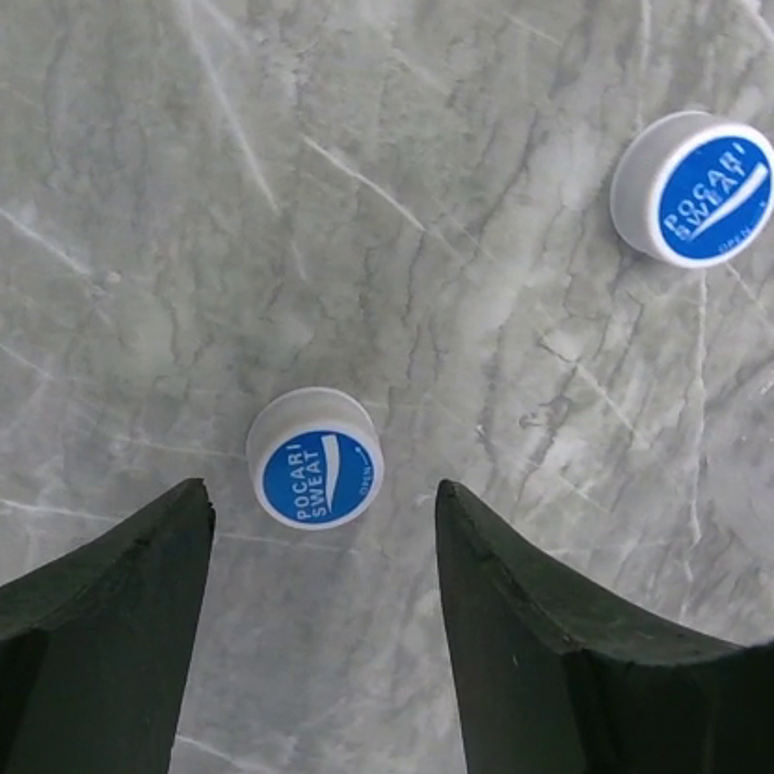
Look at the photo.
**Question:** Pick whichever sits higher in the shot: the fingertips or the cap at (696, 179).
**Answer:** In the shot, the cap at (696, 179) appears higher than the fingertips.

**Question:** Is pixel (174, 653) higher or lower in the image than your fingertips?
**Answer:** Pixel (174, 653) is lower in the image.

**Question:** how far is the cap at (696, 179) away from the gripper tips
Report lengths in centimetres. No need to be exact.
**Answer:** The gap is 10cm.

